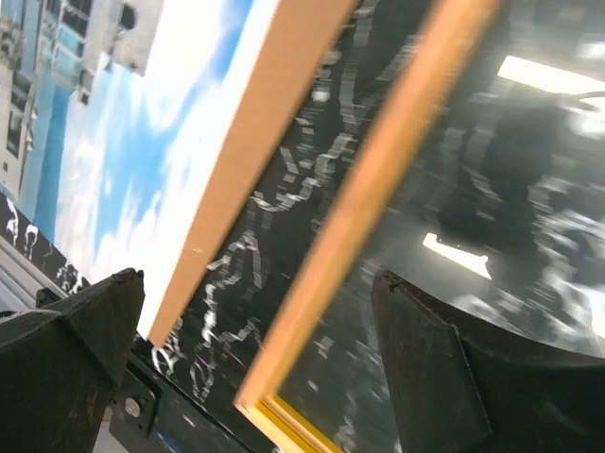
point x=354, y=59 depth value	23.0 cm
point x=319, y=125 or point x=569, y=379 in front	point x=569, y=379
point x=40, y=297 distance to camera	44.7 cm
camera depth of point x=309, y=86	24.5 cm
